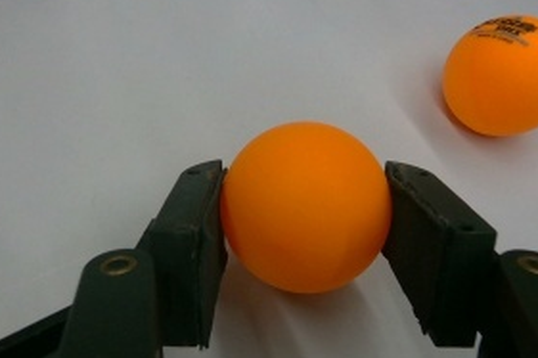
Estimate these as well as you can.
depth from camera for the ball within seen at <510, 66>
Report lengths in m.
~0.124 m.

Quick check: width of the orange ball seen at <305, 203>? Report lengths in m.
~0.032 m.

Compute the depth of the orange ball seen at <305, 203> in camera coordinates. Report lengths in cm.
~7.1 cm.

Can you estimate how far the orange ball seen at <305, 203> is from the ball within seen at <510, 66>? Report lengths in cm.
~9.3 cm.

